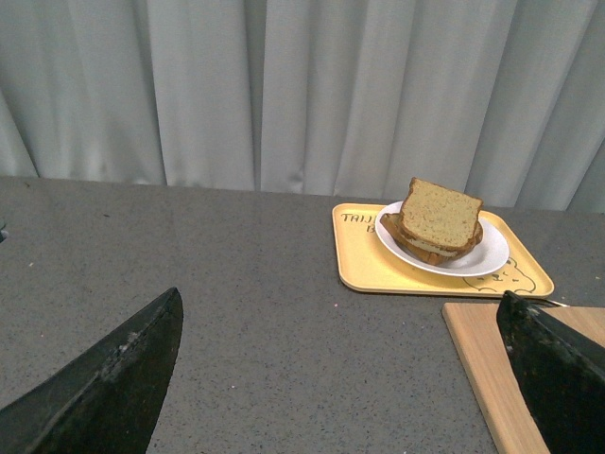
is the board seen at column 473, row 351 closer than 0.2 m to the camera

No

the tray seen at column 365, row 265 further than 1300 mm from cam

No

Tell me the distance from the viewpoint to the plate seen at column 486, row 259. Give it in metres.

0.562 m

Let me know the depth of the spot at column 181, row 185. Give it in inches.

29.5 in

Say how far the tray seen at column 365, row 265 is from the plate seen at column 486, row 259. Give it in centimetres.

18.1 cm

